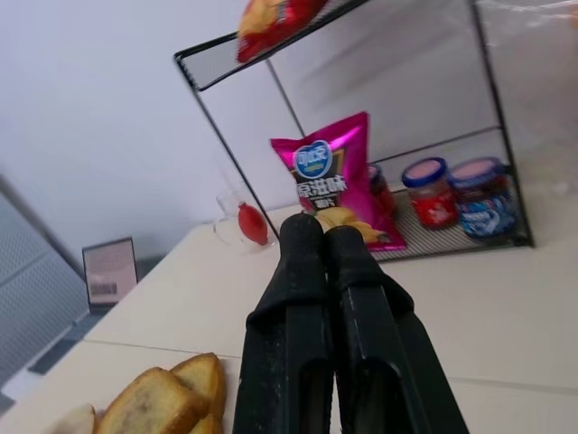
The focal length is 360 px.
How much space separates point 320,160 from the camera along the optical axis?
436 millimetres

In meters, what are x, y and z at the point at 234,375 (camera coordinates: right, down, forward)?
(-0.058, 0.184, 0.411)

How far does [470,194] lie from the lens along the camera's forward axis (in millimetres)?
375

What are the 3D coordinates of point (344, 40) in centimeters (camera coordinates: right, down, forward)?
(8.9, -26.2, 52.4)

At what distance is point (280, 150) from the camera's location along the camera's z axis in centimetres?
47.5

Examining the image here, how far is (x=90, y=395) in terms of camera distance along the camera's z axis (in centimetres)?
51.5

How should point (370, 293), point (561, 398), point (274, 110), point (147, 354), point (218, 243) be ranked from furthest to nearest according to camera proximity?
point (218, 243)
point (274, 110)
point (147, 354)
point (561, 398)
point (370, 293)

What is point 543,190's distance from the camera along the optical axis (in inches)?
16.89

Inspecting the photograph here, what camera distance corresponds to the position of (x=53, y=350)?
107.4cm

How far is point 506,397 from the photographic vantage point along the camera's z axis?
26.3cm

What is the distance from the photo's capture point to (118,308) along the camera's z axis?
74.1cm

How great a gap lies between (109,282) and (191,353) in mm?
765

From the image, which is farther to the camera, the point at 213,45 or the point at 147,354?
the point at 147,354

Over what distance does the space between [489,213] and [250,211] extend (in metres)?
0.379

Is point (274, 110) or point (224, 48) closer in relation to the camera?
point (224, 48)

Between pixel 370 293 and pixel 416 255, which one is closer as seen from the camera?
pixel 370 293

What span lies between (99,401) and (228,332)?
207 millimetres

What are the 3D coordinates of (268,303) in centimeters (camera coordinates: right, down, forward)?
(-0.3, 1.6, 6.6)

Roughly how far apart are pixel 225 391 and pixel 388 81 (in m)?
0.473

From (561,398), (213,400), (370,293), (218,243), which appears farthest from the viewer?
(218,243)

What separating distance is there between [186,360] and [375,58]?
1.617 ft

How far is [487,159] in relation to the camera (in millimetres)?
390

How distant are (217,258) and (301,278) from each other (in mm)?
667
